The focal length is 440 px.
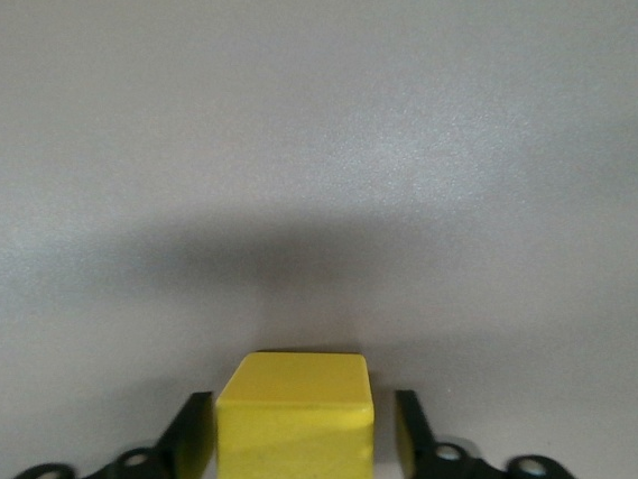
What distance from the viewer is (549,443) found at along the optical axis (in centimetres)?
17.4

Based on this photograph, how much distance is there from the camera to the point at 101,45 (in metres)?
0.174

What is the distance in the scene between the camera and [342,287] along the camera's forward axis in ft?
0.573

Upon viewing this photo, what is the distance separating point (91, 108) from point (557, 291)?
7.88 inches

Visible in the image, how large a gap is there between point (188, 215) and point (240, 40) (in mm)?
71

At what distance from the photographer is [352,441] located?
5.09 inches

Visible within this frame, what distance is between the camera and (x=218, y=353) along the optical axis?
0.589ft

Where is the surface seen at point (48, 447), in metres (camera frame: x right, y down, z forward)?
(-0.116, 0.090, 0.187)

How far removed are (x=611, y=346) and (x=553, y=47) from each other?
0.120m

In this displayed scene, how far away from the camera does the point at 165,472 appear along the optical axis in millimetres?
107

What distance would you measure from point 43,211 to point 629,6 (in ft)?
0.796

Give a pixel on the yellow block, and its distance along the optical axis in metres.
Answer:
(294, 430), 0.131 metres

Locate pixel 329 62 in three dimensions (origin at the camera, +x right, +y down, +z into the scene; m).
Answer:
(0.004, -0.068, 0.169)

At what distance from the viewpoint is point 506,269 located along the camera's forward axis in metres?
0.170

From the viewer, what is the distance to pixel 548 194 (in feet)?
0.549
